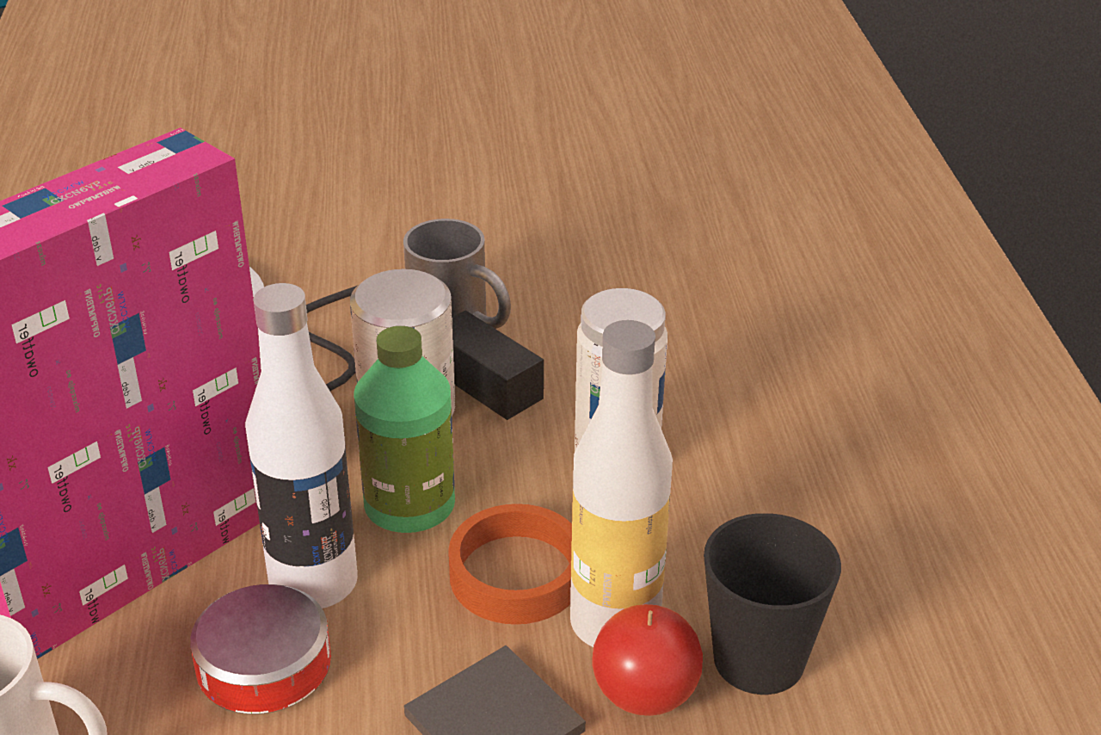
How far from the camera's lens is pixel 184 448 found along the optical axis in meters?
0.985

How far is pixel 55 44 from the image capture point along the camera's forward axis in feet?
5.553

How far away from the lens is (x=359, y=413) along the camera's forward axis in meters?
1.020

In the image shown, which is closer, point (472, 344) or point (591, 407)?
point (591, 407)

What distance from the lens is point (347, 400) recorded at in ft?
3.888

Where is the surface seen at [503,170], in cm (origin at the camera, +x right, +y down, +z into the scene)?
(-4.6, -19.1, 147.4)

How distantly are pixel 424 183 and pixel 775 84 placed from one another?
1.383 feet

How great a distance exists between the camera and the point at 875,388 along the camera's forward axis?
1203 mm

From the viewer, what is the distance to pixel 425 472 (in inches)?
40.85

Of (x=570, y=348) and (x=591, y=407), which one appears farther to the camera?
(x=570, y=348)

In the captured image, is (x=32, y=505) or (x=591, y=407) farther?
(x=591, y=407)

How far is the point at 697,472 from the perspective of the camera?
1120mm

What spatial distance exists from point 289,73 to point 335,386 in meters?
0.568

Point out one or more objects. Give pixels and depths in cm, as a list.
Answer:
- bottle (298,457): 92.7 cm

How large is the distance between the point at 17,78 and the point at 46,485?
0.850m

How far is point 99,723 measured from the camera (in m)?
0.850

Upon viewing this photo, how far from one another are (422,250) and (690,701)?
0.476 m

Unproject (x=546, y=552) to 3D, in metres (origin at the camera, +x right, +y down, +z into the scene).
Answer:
(-0.003, 0.128, 1.052)
